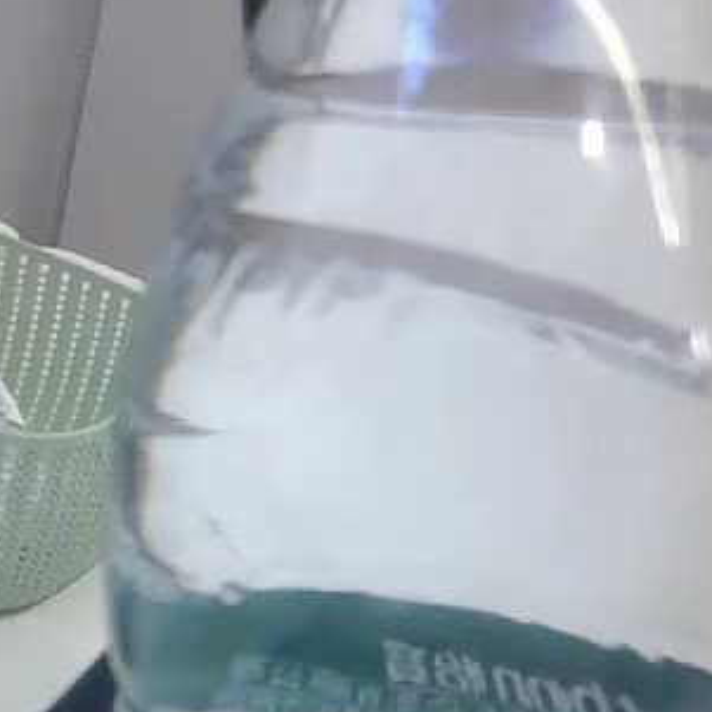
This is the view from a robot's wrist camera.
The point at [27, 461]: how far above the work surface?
Relative to the work surface, the height of the point at [27, 461] is 8.0 centimetres.

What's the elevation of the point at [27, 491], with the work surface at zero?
The point at [27, 491] is 6.6 centimetres above the work surface.

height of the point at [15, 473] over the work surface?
Relative to the work surface, the height of the point at [15, 473] is 7.4 centimetres.

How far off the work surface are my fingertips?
The fingertips are 23.4 centimetres off the work surface.

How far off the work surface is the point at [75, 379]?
The point at [75, 379] is 3.8 centimetres above the work surface.

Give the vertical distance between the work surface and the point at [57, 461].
Measured up from the work surface, the point at [57, 461] is at 8.0 centimetres.

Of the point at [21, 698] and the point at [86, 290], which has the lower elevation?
Of the point at [21, 698] and the point at [86, 290], the point at [21, 698] is lower.

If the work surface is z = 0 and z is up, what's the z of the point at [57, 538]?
The point at [57, 538] is 4.0 centimetres above the work surface.

